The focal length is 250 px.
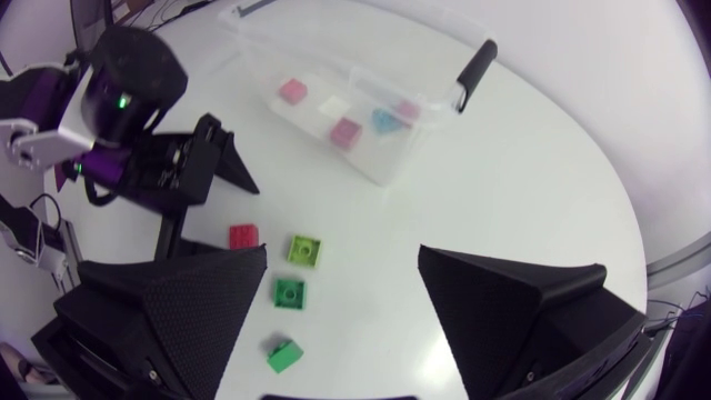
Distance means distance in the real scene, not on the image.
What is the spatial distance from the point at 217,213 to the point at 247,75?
0.27 m

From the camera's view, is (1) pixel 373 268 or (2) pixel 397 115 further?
(1) pixel 373 268

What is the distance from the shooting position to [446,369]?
0.22m

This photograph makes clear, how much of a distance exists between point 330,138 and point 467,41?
20.8 centimetres

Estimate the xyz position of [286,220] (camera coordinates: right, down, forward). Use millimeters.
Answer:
(-73, 41, 301)

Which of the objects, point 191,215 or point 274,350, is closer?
point 274,350

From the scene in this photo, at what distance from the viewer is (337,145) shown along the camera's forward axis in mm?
316

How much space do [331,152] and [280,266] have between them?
163mm

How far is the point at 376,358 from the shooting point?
0.23 meters

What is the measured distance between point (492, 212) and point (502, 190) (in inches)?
1.73

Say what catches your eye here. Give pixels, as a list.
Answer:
- clear container [372,140]

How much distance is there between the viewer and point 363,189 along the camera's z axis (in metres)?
0.32

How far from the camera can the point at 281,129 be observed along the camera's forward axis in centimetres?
36.0

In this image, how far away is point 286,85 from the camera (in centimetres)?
27.3

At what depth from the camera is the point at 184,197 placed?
5.64 inches

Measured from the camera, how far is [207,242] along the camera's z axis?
28.6 centimetres

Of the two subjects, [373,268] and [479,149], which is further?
[479,149]

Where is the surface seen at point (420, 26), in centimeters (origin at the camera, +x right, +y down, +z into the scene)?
(9.3, -20.0, 25.8)
